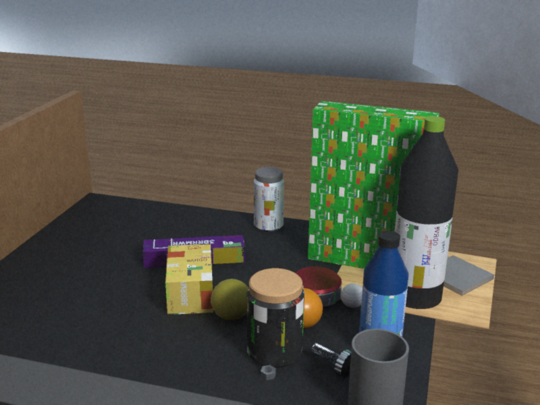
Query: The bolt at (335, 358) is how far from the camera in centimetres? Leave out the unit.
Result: 96.5
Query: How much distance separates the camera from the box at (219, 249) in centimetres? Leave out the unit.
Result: 124.3
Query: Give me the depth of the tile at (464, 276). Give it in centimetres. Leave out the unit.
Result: 119.8
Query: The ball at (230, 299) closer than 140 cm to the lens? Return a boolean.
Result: True
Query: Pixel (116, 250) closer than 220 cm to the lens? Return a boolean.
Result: True
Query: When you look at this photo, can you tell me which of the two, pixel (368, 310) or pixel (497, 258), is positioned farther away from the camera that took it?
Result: pixel (497, 258)
